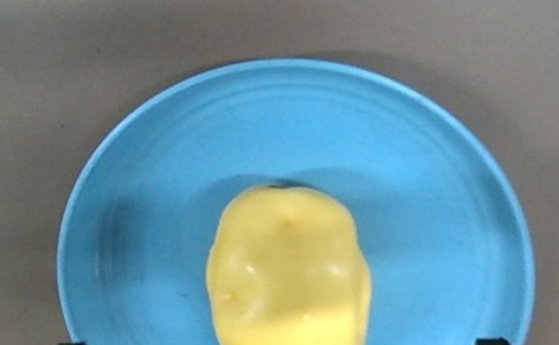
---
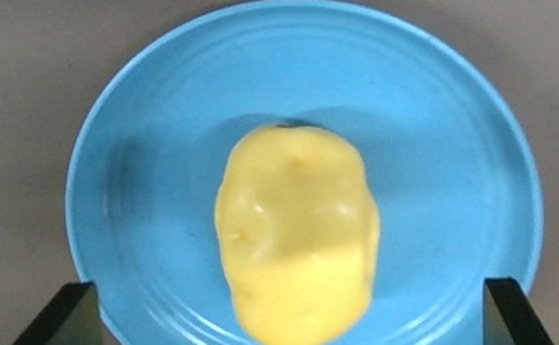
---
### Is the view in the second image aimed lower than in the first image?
Yes.

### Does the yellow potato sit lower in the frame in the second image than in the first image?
No.

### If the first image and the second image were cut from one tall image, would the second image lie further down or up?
Down.

